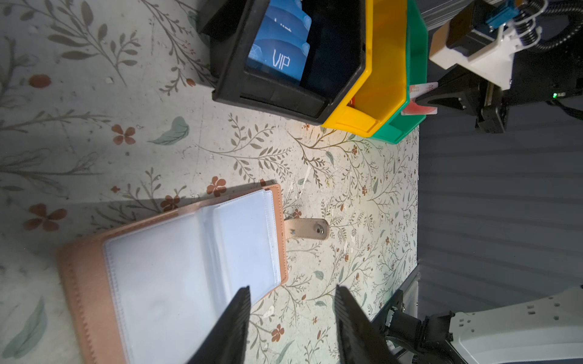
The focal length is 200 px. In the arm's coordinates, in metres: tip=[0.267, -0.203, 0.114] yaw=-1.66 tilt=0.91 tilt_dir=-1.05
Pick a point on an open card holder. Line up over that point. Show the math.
Open card holder: at (176, 268)
Where the gripper would land: (204, 251)
Error right in the image ≈ -0.018 m
Error up in the image ≈ -0.008 m
Image right, in the arm's axes = (cos(yaw), sin(yaw)) = (cos(-1.66), sin(-1.66)) = (-0.089, -0.996)
Image up, in the arm's axes = (-sin(yaw), cos(yaw)) = (0.996, -0.089)
Move = error right · image right + error up · image up = -0.018 · (-0.089, -0.996) + (-0.008) · (0.996, -0.089) = (-0.006, 0.019) m
Goal = tip + move = (0.267, -0.203) + (-0.006, 0.019) = (0.261, -0.184) m
Distance to move = √((-0.006)² + 0.019²) = 0.01992 m
Lined up to begin with (within 0.02 m)? 0.01992 < 0.02, so yes
